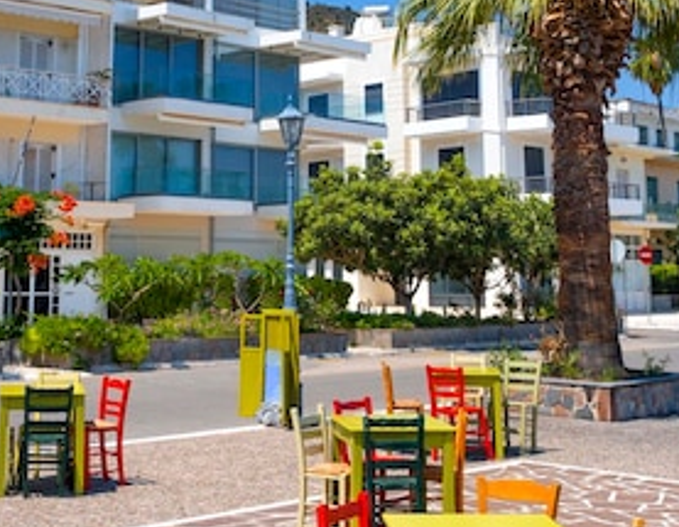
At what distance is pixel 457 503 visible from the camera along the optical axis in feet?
24.9

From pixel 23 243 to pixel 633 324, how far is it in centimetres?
2912

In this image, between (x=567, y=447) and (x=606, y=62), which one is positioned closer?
(x=567, y=447)

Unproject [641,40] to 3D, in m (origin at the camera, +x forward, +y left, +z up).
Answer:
(16.93, -4.83, 3.57)

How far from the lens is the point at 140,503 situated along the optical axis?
30.1 ft

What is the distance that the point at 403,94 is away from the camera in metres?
47.7

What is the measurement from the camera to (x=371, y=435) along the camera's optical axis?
24.3 feet

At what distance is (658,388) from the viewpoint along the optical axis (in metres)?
15.4

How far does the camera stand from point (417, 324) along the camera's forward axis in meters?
33.7

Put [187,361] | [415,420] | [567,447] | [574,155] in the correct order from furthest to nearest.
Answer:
[187,361] → [574,155] → [567,447] → [415,420]

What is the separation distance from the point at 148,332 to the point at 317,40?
15144 mm

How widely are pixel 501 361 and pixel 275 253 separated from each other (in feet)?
81.9

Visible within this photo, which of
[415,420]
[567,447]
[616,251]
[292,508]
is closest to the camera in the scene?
[415,420]

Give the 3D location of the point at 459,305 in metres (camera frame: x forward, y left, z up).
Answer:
(42.71, -4.92, -1.73)

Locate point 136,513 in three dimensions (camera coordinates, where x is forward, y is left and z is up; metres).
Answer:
(8.73, 1.75, -2.14)

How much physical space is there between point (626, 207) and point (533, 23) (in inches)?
1419

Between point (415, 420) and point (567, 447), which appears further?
point (567, 447)

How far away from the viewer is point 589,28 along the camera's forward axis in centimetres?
1538

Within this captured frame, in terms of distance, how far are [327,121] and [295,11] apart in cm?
488

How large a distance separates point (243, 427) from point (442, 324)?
799 inches

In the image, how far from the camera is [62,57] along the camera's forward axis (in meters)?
33.3

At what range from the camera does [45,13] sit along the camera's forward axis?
3164 cm

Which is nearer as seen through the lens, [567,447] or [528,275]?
[567,447]
